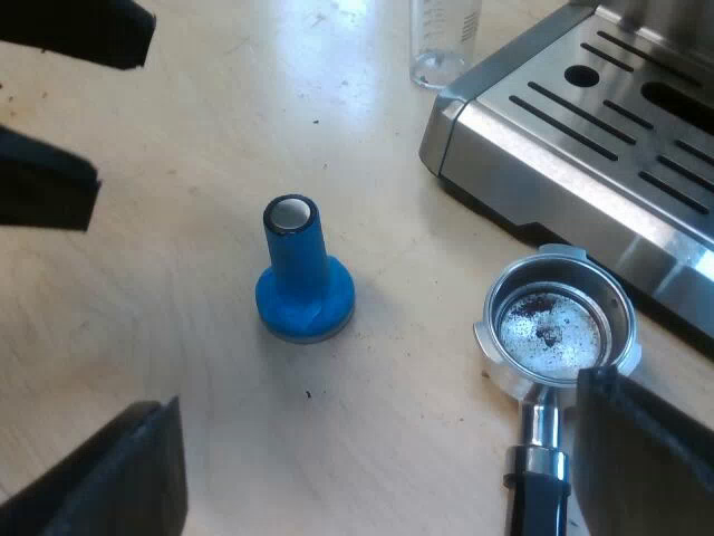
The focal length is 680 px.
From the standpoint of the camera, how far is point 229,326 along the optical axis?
1.151ft

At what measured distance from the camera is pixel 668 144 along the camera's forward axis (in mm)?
339

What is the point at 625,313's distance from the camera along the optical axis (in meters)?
0.274

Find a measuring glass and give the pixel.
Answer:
(444,39)

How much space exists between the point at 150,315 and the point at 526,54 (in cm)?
25.0

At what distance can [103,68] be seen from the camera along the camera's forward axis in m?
0.474

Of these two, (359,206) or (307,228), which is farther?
(359,206)

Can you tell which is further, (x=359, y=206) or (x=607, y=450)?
(x=359, y=206)

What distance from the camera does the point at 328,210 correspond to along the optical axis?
0.395 m

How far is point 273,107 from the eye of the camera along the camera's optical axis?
447mm

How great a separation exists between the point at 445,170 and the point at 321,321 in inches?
4.53

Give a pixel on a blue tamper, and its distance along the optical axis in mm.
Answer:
[304, 274], 317 mm

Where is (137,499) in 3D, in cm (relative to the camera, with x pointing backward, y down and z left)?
(-8.9, 2.8, 3.0)

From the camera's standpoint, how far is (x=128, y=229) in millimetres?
390

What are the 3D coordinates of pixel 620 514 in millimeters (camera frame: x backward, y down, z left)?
(-95, 32, -35)

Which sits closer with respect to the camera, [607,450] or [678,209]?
[607,450]

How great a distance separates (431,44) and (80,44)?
24.3cm

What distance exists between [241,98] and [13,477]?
0.265m

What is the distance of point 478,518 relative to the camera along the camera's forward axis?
29.2 centimetres
